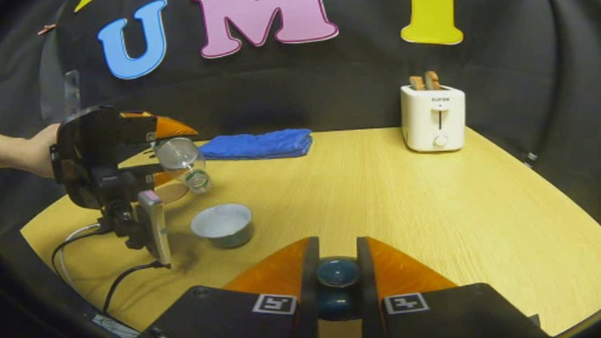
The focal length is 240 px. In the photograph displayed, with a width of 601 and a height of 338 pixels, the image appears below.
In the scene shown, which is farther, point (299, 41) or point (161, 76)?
point (161, 76)

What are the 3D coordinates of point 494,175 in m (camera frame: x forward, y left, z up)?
(0.317, -0.349, -0.017)

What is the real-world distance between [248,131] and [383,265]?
2.176ft

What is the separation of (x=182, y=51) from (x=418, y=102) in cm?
63.3

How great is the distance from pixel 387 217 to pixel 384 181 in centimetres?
10.6

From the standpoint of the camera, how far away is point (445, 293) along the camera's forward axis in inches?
2.44

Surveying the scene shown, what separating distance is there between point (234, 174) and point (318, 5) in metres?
0.480

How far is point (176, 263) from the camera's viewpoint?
267mm

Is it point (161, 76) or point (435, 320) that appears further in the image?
point (161, 76)

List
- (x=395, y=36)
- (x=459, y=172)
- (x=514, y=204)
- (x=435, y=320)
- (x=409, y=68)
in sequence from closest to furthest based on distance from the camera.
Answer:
(x=435, y=320) < (x=514, y=204) < (x=459, y=172) < (x=395, y=36) < (x=409, y=68)

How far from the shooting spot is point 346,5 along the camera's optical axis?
40.0cm

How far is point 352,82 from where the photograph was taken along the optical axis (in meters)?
0.554

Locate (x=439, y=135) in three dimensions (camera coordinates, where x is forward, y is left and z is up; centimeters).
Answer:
(41.3, -27.9, 7.6)

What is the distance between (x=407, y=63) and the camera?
1.592 ft

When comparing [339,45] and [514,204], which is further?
[339,45]

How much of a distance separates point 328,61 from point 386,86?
16.7 cm

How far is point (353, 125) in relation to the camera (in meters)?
0.645

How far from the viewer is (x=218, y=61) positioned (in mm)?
542

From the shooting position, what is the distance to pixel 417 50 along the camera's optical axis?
45.1cm

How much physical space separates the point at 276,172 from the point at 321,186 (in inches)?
4.76

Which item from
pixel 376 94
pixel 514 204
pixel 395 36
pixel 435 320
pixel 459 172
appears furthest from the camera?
pixel 376 94

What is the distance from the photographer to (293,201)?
1.252ft

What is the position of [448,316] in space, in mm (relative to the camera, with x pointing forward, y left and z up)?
(48, -45, -56)
